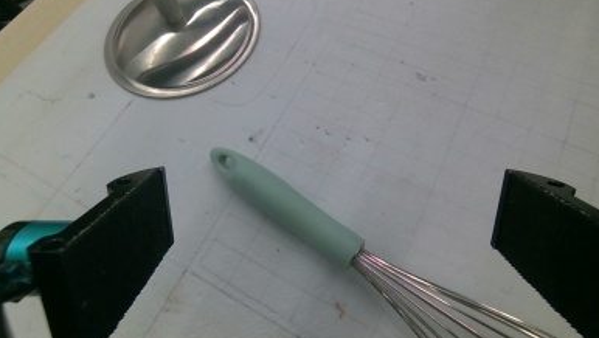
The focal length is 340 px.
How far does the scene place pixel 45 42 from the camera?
32.6 centimetres

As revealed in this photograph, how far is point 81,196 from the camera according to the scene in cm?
25.5

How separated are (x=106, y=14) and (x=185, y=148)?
0.188m

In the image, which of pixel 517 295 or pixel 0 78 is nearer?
pixel 517 295

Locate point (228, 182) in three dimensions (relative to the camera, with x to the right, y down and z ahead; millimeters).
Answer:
(-50, 9, 240)

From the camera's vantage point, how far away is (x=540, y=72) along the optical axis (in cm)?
26.7

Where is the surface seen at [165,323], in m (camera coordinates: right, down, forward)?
(-0.086, 0.099, 0.215)

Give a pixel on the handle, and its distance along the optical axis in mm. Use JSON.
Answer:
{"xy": [286, 208], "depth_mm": 218}

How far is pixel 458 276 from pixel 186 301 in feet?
0.571

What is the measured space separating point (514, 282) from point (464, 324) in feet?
0.137

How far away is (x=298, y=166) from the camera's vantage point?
0.823 ft

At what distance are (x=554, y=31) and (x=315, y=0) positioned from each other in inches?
8.22

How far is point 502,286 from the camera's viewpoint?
0.682 feet

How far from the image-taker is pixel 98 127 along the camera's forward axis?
0.279 meters

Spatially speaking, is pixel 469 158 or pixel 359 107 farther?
pixel 359 107

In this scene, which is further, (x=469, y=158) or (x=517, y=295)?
(x=469, y=158)

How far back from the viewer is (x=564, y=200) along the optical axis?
73 mm

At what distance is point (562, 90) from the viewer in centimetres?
25.8
